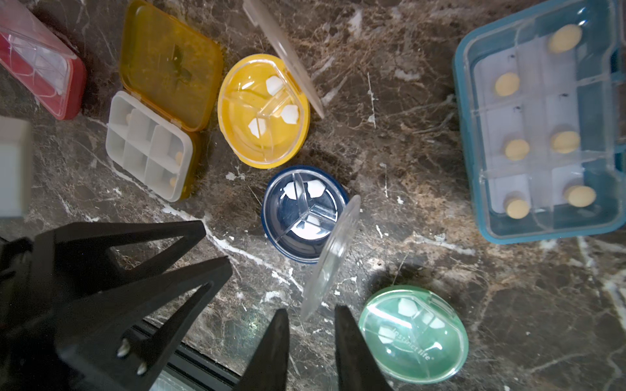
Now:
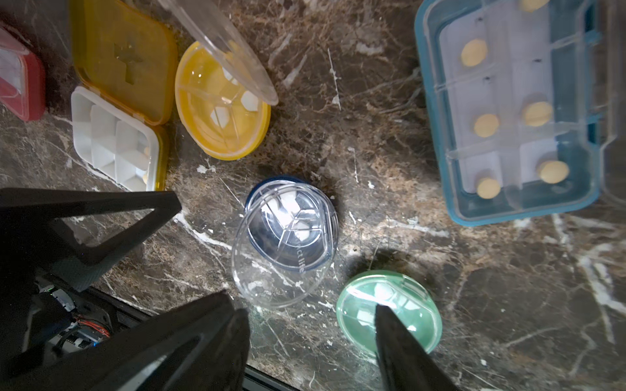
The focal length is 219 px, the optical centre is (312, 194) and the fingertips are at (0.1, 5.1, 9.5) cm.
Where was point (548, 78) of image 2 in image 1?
[575, 111]
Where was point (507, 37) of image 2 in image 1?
[538, 73]
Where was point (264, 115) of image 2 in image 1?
[304, 127]
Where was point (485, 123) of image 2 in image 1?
[515, 147]
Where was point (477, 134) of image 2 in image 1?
[508, 157]
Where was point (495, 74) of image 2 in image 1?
[525, 105]
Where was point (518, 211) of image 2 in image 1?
[547, 232]
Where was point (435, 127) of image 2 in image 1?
[469, 148]
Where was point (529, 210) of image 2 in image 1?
[559, 231]
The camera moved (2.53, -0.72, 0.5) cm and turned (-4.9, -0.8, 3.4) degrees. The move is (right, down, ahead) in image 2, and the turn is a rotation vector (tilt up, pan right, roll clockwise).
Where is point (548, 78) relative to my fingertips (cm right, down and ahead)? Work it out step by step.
Same point in image 1: (575, 111)
Lens distortion: small
Corrected for the turn = (575, 111) rotated by (4.9, 0.8, -3.4) degrees = (587, 70)
Parallax in x = 587 - 548 = 39 px
Pixels from centre = 587 - 312 = 275 px
Depth = (focal length * move right - pixels from centre * move ahead) / parallax = (219 * 2.53 - 275 * 0.5) / 39 = (554.07 - 137.5) / 39 = 416.57 / 39 = 10.7 cm
Right of the camera ~ 11.6 cm
Down from the camera ~ -5.3 cm
From the fingertips = (right, down, depth) - fingertips = (11.6, -5.3, 10.7) - (0.1, 5.1, 9.5) = (11.5, -10.4, 1.2) cm
Between the fingers? no
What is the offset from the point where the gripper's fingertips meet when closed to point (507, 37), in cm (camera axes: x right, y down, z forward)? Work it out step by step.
Same point in image 1: (538, 73)
Lens distortion: small
Corrected for the turn = (538, 73) rotated by (4.9, 0.8, -3.4) degrees = (549, 31)
Parallax in x = 549 - 507 = 42 px
Pixels from centre = 549 - 312 = 237 px
Depth = (focal length * move right - pixels from centre * move ahead) / parallax = (219 * 2.53 - 237 * 0.5) / 42 = (554.07 - 118.5) / 42 = 435.57 / 42 = 10.4 cm
Right of the camera ~ 9.3 cm
Down from the camera ~ -7.0 cm
From the fingertips = (right, down, depth) - fingertips = (9.3, -7.0, 10.4) - (0.1, 5.1, 9.5) = (9.2, -12.1, 0.9) cm
Between the fingers? no
